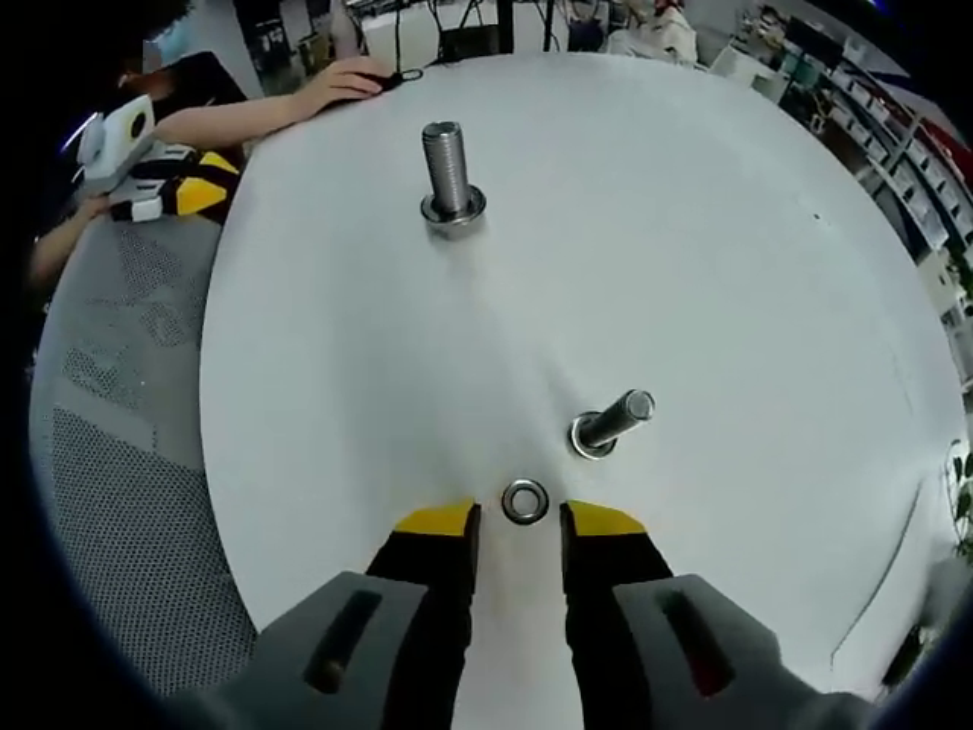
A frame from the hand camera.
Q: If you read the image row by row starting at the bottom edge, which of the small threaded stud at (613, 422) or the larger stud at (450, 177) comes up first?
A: the small threaded stud
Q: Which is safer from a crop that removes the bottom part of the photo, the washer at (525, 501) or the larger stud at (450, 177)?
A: the larger stud
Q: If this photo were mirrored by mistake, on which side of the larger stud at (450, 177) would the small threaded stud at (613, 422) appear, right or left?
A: left
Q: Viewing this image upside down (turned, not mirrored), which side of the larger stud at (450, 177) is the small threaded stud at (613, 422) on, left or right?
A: left
